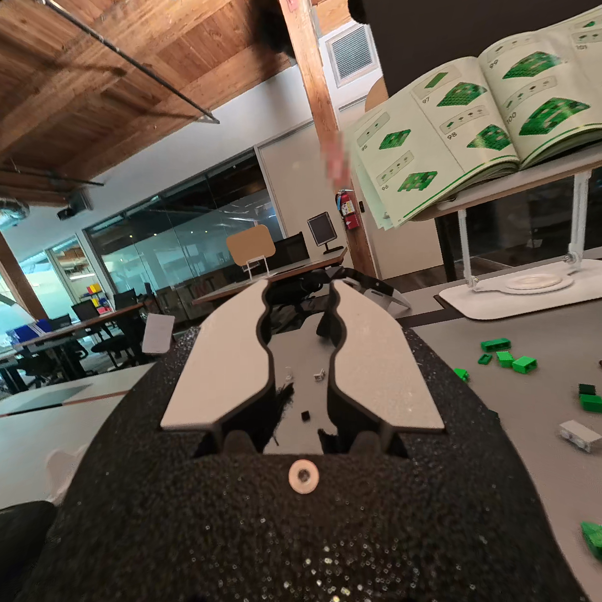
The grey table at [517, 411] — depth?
Somewhere near 7.7 in.
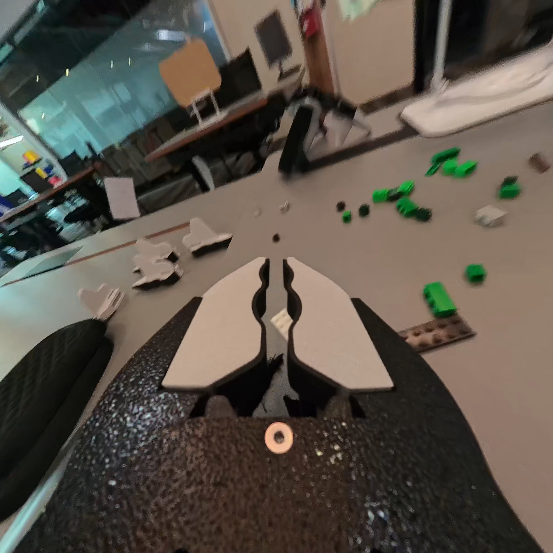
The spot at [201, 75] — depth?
Somewhere near 56.5 in.
